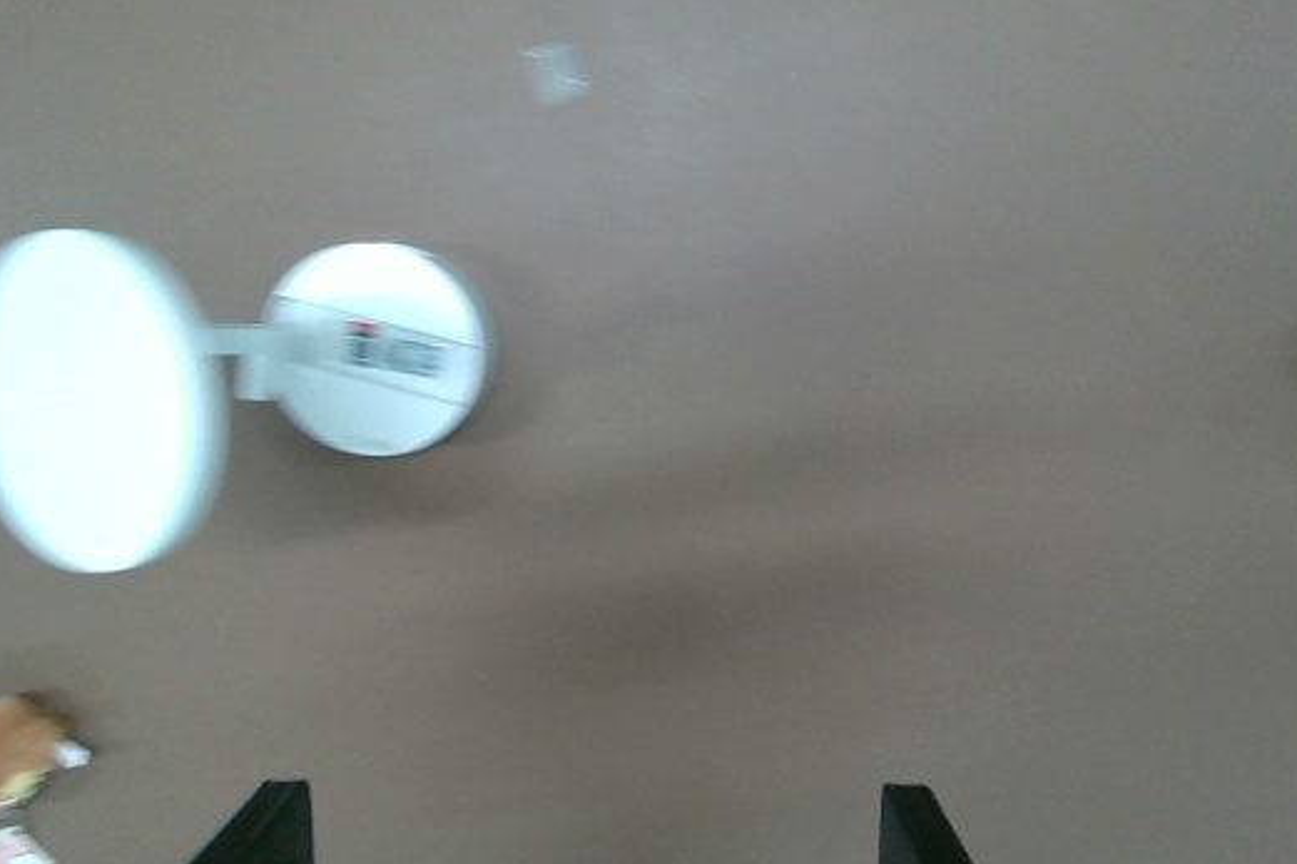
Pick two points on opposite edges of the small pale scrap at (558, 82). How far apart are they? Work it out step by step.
Actual size ≈ 3.2 cm
Edges: (548, 45), (564, 103)
Size in the image = √((564 - 548)² + (103 - 45)²) = 60 px
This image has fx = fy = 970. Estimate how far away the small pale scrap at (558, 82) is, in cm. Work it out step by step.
Depth = focal length × actual size / size in the image = 970 × 3.2 / 60 = 51.7 cm
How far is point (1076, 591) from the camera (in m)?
0.578
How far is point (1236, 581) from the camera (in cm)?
57.5
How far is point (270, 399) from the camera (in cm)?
56.6
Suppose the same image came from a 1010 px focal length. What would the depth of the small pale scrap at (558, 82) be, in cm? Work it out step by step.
Depth = focal length × actual size / size in the image = 1010 × 3.2 / 60 = 53.9 cm
